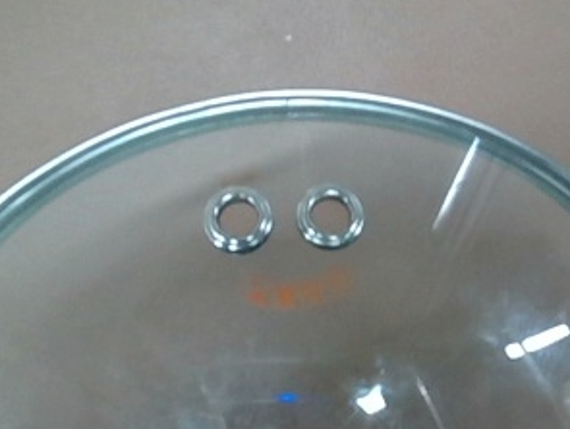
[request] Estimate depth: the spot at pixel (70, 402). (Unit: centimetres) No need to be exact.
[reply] 23 cm from the camera.
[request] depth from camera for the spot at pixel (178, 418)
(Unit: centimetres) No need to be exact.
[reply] 24 cm or so.
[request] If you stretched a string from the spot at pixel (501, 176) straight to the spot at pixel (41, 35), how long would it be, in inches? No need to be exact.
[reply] 8 in
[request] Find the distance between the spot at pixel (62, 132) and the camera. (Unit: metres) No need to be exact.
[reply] The depth is 0.34 m.
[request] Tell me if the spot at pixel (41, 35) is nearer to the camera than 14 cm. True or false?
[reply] false
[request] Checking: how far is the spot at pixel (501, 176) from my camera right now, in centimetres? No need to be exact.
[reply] 24 cm or so.
